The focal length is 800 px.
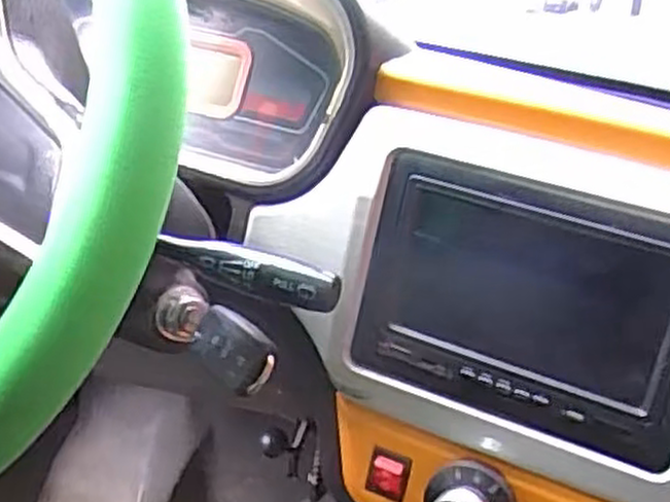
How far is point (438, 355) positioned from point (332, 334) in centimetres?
6.9

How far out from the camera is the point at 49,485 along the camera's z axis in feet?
3.427

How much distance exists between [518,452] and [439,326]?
0.287 feet

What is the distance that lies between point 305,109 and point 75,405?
64.2cm

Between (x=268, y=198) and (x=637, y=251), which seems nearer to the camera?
(x=637, y=251)

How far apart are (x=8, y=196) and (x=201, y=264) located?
0.417ft

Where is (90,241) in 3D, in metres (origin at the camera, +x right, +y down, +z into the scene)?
(-0.086, -0.003, 0.284)

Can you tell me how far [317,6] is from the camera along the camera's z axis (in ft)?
1.650

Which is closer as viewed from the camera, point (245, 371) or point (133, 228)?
point (133, 228)

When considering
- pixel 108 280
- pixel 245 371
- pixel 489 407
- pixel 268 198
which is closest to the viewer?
pixel 108 280

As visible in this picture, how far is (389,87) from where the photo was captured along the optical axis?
493 millimetres

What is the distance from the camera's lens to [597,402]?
444 mm

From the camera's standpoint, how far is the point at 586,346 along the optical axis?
0.444 metres

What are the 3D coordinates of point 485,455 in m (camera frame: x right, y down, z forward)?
(0.092, 0.125, 0.486)

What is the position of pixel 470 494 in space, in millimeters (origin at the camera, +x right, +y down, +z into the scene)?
(79, 142, 463)

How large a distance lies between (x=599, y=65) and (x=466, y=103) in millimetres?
252

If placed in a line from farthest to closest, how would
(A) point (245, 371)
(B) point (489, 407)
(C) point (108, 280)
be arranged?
1. (B) point (489, 407)
2. (A) point (245, 371)
3. (C) point (108, 280)

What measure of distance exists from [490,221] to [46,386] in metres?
0.266

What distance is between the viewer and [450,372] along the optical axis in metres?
0.478

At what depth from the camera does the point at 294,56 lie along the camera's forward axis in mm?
556

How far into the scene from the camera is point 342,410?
0.520m

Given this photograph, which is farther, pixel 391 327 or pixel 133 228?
pixel 391 327

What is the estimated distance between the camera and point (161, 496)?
102.5cm
